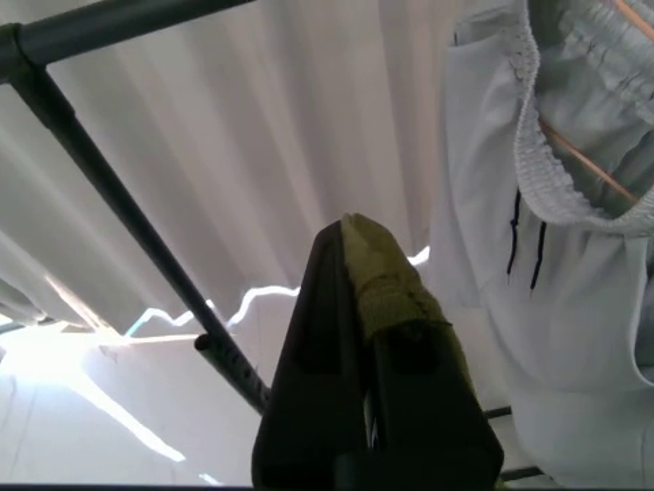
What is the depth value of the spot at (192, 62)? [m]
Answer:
0.904m
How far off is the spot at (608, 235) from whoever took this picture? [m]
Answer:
0.362m
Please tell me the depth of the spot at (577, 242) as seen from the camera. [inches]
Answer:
16.6in
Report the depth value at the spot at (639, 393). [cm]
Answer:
45.8cm
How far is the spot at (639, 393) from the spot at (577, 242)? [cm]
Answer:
18.0cm
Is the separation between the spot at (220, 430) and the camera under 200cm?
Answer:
yes
